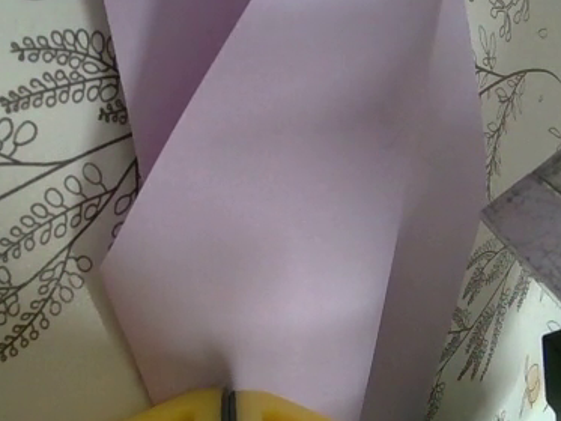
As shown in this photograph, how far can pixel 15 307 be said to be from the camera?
7.0 cm

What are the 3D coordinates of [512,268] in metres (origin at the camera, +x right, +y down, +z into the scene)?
(0.068, 0.017, 0.181)

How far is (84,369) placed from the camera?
0.078 metres

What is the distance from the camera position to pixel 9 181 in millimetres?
68

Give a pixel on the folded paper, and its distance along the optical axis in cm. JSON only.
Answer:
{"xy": [301, 145], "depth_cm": 9.0}

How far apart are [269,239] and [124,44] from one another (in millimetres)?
35

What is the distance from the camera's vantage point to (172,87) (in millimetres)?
81

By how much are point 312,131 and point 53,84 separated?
3.9cm

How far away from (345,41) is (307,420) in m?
0.056

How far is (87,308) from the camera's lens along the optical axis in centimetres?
7.8

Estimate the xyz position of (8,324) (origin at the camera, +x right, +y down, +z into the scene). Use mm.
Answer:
(-34, 14, 69)

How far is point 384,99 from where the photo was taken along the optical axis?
0.100 metres

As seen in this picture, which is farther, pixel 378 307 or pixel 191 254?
pixel 378 307

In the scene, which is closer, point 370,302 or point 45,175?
point 45,175

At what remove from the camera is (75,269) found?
0.076 metres

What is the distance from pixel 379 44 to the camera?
0.317ft

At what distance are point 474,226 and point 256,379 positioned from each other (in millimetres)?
83
